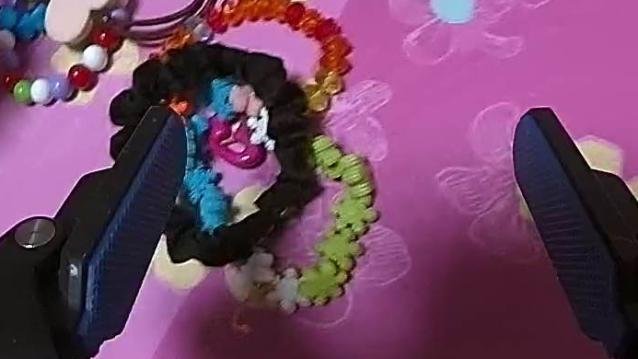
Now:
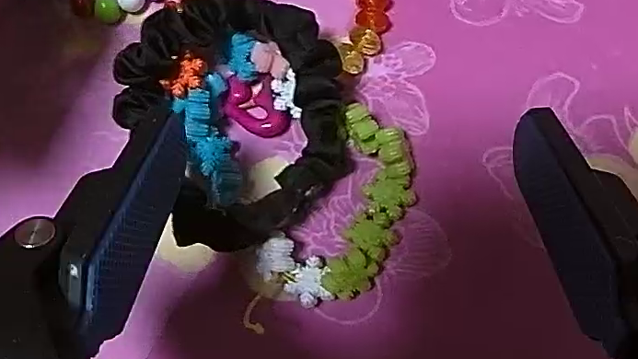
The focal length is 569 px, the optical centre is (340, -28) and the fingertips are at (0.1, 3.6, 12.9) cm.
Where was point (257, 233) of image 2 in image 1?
[241, 249]
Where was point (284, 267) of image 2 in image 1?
[265, 278]
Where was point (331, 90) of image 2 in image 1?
[300, 124]
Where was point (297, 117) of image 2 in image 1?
[272, 149]
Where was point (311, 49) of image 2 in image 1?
[281, 90]
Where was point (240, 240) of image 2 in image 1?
[227, 256]
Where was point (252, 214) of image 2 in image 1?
[236, 234]
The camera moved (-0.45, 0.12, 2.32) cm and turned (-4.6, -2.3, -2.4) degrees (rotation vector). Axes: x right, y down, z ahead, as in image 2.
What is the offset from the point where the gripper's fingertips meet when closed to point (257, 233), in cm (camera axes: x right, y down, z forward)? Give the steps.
Match in image 1: (241, 249)
Lens distortion: too large to triangulate
Depth ≈ 12.3 cm
Right of the camera ≈ -2.0 cm
Down from the camera ≈ 6.1 cm
Offset = (right, down, depth) − fingertips = (-2.0, 6.1, 12.3) − (0.1, 3.6, 12.9) = (-2.1, 2.5, -0.6) cm
Would the fingertips close on that exact spot? no
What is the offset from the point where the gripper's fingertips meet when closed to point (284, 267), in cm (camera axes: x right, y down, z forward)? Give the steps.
Match in image 1: (265, 278)
Lens distortion: too large to triangulate
Depth ≈ 12.4 cm
Right of the camera ≈ -1.4 cm
Down from the camera ≈ 7.1 cm
Offset = (right, down, depth) − fingertips = (-1.4, 7.1, 12.4) − (0.1, 3.6, 12.9) = (-1.5, 3.5, -0.5) cm
Would the fingertips close on that exact spot? no
